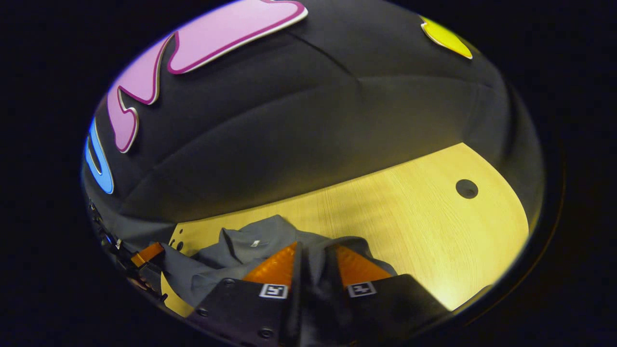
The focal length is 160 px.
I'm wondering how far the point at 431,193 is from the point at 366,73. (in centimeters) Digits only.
24.6
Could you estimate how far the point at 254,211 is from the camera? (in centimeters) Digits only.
35.7
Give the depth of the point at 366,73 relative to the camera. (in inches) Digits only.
4.8
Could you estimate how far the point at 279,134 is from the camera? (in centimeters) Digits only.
18.1
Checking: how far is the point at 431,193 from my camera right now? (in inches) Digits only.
8.6
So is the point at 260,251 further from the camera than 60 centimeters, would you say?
No.
